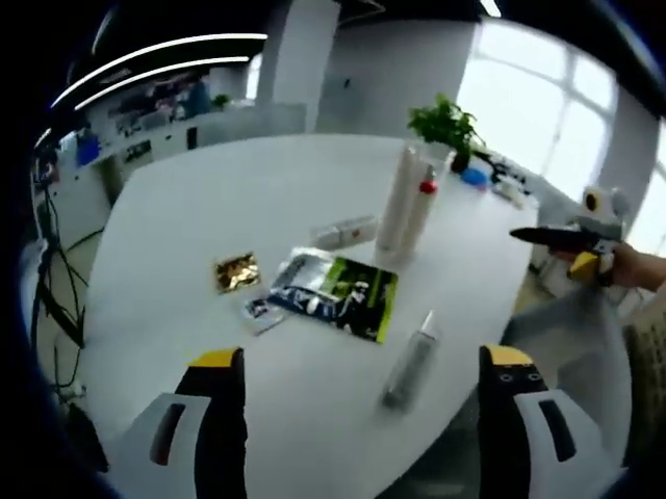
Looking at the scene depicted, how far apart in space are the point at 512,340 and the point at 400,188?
10.97 inches

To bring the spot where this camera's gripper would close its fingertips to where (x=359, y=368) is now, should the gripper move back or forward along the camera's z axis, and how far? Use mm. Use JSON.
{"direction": "forward", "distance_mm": 84}

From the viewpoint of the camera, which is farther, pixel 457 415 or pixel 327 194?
pixel 327 194

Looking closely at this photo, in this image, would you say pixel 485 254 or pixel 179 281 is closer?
pixel 179 281

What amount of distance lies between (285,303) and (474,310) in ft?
0.883

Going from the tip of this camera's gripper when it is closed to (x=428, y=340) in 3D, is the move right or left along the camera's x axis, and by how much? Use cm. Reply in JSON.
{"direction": "right", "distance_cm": 8.1}

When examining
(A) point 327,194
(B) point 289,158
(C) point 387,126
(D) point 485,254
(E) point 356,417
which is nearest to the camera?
(E) point 356,417

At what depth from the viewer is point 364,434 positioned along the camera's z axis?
6.06 inches

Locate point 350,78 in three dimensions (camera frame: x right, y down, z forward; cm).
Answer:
(-6.1, -251.9, 239.4)

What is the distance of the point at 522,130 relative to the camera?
1.424 meters

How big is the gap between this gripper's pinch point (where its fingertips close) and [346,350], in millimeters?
110

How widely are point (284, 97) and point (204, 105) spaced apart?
1.607 meters

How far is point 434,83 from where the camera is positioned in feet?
5.891

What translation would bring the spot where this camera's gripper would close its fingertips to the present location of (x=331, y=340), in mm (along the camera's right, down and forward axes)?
(-23, 42, 104)

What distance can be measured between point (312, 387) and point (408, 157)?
0.866ft

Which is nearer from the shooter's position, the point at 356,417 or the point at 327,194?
the point at 356,417

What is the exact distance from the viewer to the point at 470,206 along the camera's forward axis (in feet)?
2.098

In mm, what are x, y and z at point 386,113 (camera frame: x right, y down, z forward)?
(408, -1802, 2370)

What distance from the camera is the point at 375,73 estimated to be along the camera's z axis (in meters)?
2.151

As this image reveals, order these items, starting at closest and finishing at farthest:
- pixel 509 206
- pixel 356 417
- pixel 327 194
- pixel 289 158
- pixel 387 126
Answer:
pixel 356 417 < pixel 327 194 < pixel 289 158 < pixel 509 206 < pixel 387 126

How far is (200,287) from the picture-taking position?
239mm

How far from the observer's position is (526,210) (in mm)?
848

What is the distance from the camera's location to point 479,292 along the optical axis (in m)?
0.328

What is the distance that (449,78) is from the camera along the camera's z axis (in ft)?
5.442

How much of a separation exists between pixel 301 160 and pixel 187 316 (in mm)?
605

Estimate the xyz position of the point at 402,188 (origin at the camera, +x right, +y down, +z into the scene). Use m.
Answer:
(0.058, -0.082, 0.257)

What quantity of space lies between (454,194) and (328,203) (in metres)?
0.465
